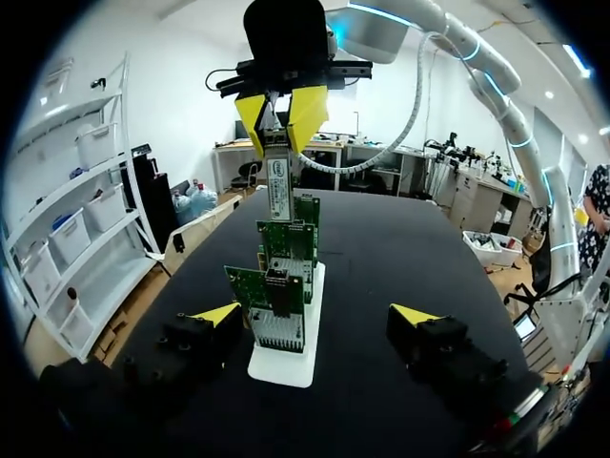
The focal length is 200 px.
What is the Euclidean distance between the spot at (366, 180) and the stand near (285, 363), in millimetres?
2344 millimetres.
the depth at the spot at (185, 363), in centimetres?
4.7 centimetres.
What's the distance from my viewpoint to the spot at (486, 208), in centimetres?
142.0 centimetres.
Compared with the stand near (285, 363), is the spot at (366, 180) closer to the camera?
No.
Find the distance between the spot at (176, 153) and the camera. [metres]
1.755 metres.
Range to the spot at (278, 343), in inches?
7.5 inches.
